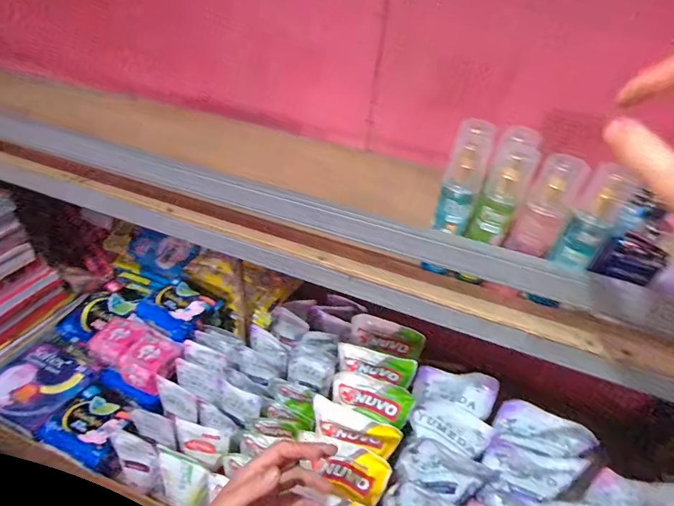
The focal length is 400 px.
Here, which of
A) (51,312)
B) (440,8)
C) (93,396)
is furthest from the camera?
(51,312)

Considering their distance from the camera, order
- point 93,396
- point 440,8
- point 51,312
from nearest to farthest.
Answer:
1. point 440,8
2. point 93,396
3. point 51,312

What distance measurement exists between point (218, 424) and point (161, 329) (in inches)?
8.38

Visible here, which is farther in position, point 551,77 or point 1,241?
point 1,241

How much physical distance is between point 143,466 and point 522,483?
22.35 inches

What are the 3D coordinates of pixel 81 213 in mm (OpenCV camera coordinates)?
(-575, -89, 875)

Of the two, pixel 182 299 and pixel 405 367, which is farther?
pixel 182 299

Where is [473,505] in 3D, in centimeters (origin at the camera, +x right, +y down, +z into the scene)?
(18.2, 33.9, 54.0)

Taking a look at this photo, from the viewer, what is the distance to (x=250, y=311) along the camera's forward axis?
78.8 cm

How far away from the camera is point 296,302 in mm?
804

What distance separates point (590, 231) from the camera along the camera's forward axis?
0.389m

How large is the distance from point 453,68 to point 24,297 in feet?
2.923

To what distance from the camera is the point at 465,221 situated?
0.423 m

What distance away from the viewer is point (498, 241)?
1.383 ft

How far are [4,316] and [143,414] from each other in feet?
1.184

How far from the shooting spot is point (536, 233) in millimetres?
404

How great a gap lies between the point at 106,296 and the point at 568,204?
2.778 feet

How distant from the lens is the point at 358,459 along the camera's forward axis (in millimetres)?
546

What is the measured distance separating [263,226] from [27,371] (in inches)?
22.90

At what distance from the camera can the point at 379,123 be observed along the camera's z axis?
0.693 meters

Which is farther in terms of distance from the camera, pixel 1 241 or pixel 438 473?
pixel 1 241

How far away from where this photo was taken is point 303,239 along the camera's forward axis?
0.479 m

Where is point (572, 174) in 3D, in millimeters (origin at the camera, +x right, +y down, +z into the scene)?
(210, -70, 363)
